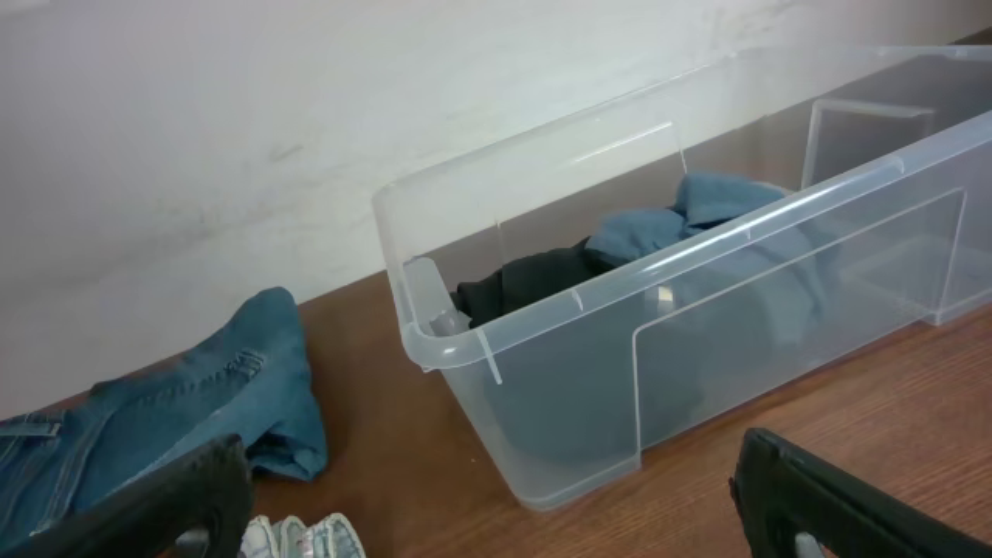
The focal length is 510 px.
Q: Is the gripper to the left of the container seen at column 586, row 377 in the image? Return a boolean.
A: True
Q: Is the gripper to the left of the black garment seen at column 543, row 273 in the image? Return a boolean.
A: True
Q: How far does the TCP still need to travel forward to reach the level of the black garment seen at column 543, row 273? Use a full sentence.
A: The forward offset of the black garment seen at column 543, row 273 from the gripper's fingertips along the tool axis is 29.1 cm.
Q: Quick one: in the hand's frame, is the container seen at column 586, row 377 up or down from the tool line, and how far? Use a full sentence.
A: The up/down move of the end effector in its own frame that lines it up with the container seen at column 586, row 377 is 7.1 cm down.
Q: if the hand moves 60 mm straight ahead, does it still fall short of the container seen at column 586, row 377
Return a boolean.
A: True
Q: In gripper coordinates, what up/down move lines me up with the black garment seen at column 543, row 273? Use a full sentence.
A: The up/down move of the end effector in its own frame that lines it up with the black garment seen at column 543, row 273 is 9.9 cm down.
